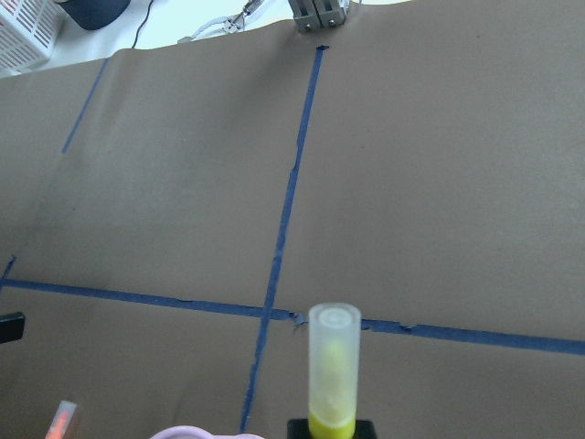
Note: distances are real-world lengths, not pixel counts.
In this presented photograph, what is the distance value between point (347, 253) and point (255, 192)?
136 mm

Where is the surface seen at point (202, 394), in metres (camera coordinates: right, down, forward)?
(-0.084, 0.164, 0.392)

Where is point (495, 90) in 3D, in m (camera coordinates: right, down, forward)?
(0.202, -0.128, 0.422)

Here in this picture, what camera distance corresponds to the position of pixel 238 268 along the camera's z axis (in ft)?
1.443

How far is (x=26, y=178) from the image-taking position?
0.655m

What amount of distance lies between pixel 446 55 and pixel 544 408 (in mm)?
355

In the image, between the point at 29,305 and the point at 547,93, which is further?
the point at 29,305

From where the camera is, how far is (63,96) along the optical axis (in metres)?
0.722

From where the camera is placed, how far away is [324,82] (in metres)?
0.513

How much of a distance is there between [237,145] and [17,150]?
431 mm

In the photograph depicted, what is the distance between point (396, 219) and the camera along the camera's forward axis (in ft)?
1.312

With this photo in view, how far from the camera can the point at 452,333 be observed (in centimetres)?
33.9

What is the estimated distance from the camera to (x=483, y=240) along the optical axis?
0.362 meters

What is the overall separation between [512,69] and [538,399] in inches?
12.19

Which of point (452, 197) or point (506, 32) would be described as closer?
point (452, 197)

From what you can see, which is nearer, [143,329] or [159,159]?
[143,329]

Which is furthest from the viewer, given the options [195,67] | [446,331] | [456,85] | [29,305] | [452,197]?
[195,67]

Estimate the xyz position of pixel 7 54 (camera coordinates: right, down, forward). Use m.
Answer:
(-0.669, -0.383, 0.983)

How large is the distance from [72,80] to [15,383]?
1.646ft

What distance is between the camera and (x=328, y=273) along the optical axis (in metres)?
0.400

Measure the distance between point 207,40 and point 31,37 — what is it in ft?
1.934

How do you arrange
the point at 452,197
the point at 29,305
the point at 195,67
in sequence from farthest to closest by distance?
the point at 195,67, the point at 29,305, the point at 452,197

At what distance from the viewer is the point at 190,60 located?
2.074ft
